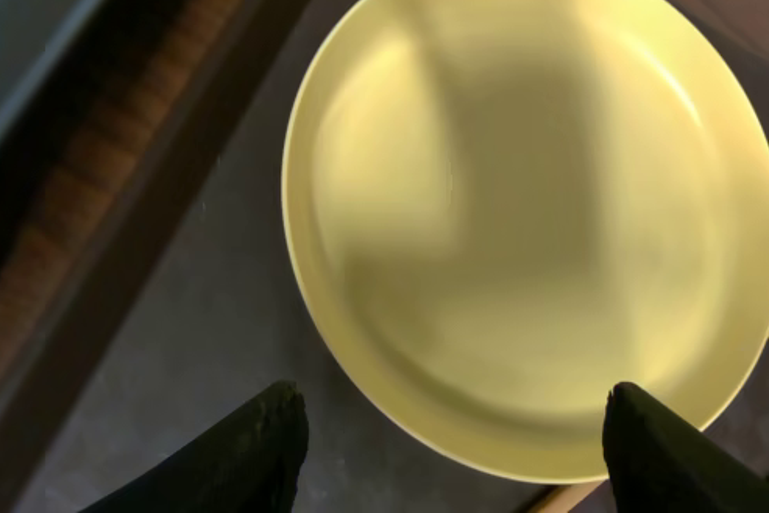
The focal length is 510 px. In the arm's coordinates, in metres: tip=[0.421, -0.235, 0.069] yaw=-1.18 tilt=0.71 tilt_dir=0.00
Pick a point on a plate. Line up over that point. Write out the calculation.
Plate: at (532, 195)
Spot straight below the gripper: (382, 381)
Gap right in the picture ≈ 0.056 m
Gap up in the picture ≈ 0.065 m
Picture right, in the arm's axes = (cos(yaw), sin(yaw)) = (cos(-1.18), sin(-1.18)) = (0.381, -0.925)
Picture up, in the arm's axes = (-sin(yaw), cos(yaw)) = (0.925, 0.381)
Move = gap right · picture right + gap up · picture up = 0.056 · (0.381, -0.925) + 0.065 · (0.925, 0.381) = (0.081, -0.027) m
New position = tip + move = (0.421, -0.235) + (0.081, -0.027) = (0.502, -0.262) m
Distance to move = √(0.081² + (-0.027)²) = 0.085 m
Lined up to begin with (within 0.02 m)? 0.085 ≥ 0.02, so no
